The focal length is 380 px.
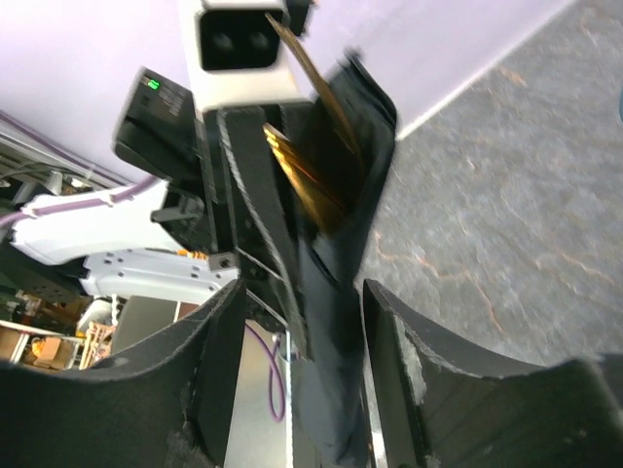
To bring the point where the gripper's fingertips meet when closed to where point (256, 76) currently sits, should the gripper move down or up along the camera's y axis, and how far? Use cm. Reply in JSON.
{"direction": "up", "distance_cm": 10.0}

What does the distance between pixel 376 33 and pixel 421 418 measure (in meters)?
0.602

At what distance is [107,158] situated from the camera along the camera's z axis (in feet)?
2.331

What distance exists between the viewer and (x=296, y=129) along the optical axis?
0.597ft

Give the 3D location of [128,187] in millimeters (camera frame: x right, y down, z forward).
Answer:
(-175, -45, 364)

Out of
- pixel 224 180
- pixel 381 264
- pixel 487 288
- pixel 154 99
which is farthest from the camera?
pixel 381 264

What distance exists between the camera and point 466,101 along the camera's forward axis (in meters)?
0.551

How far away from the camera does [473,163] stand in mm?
495

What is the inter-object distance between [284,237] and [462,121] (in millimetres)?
464

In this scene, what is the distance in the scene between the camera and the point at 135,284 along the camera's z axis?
1.487 ft

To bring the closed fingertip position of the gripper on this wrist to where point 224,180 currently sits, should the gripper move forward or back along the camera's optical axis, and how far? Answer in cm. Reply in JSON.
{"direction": "forward", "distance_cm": 4.8}

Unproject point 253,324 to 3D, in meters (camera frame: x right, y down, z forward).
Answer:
(-0.108, 0.172, 0.734)

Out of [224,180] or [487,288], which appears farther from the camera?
[487,288]

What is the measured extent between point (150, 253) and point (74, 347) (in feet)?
11.672

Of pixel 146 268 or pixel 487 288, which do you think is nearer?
pixel 487 288

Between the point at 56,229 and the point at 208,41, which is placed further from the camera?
the point at 56,229

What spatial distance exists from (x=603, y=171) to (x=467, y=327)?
205 mm

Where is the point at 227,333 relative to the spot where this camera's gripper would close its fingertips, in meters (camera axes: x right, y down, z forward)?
(-0.022, 0.007, -0.041)

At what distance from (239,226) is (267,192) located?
0.034 m

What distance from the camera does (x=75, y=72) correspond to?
0.576 meters

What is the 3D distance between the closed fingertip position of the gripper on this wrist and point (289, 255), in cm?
2.3

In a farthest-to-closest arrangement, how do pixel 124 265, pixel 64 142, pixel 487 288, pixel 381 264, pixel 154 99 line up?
pixel 64 142, pixel 381 264, pixel 124 265, pixel 487 288, pixel 154 99

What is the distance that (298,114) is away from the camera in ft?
0.606

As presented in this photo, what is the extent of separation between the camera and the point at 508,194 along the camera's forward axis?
438 mm

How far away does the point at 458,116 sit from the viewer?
55.1 cm

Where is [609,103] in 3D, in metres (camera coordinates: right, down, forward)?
(0.313, -0.136, 0.393)

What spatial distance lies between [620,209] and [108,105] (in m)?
0.703
